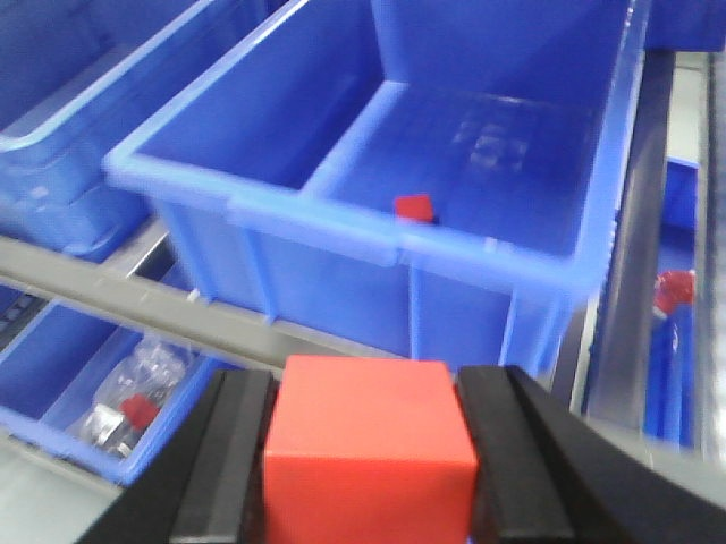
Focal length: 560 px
Find a steel shelf rail. Give the pixel, then the depth in cm. (171, 299), 53 cm
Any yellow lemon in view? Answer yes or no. No.
Give a pixel on a red cube, and its distance along the optical axis in cm. (369, 455), 9 cm
What depth does the camera see the spot at (540, 274) at? Roughly is fine. Its depth is about 32 cm.
What distance separates the blue bin seen at (342, 221) from the camera? Roughly is fine. That's 35 cm.
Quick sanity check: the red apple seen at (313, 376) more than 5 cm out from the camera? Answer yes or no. The camera can't see the red apple from here.
